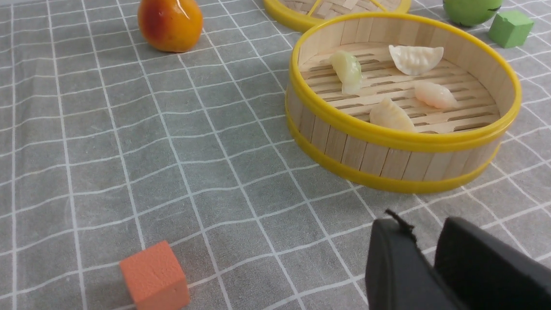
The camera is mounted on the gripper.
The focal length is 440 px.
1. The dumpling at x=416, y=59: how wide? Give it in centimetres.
3 cm.
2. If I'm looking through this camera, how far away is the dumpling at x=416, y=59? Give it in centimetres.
48 cm.
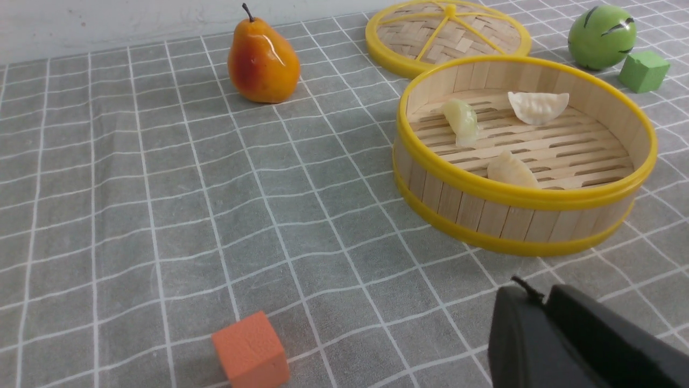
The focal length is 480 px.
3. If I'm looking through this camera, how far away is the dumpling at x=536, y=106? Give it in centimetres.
47 cm.
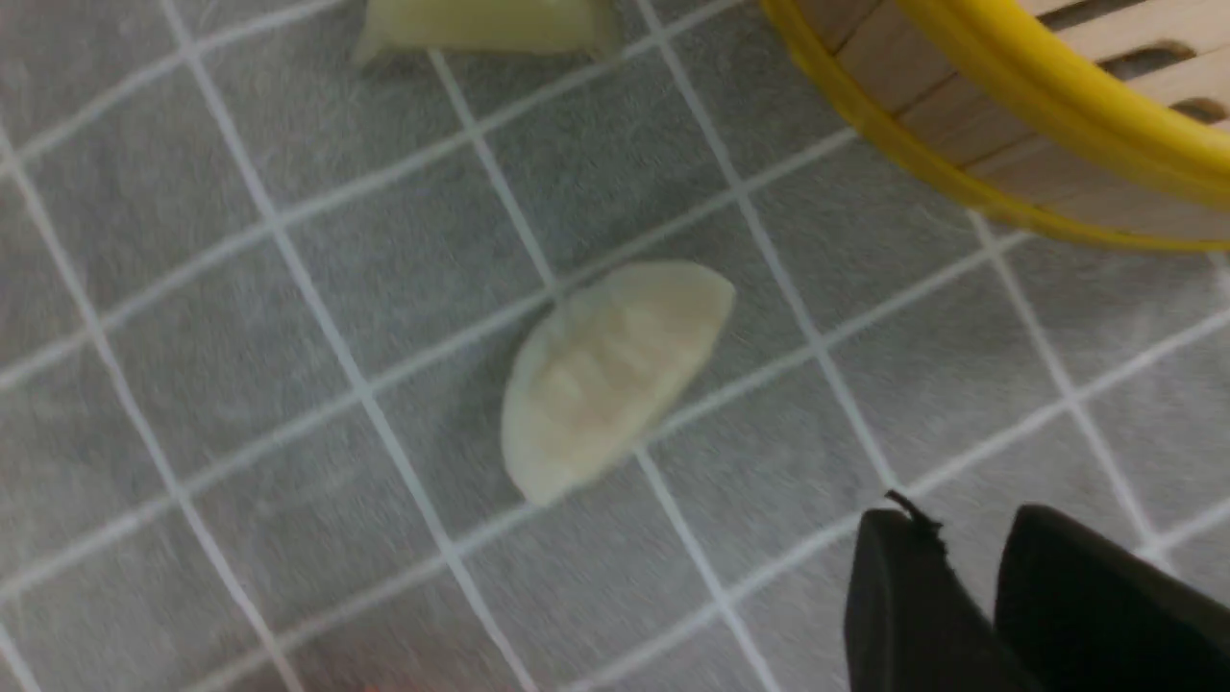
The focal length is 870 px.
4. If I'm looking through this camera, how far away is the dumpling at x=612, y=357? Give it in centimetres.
21 cm.
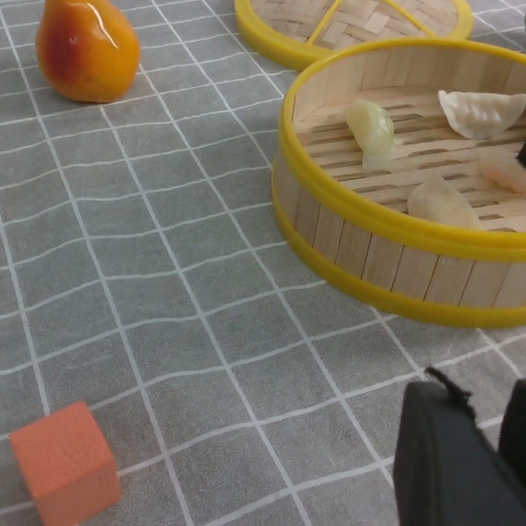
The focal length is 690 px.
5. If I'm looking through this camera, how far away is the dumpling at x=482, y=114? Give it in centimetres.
47 cm.
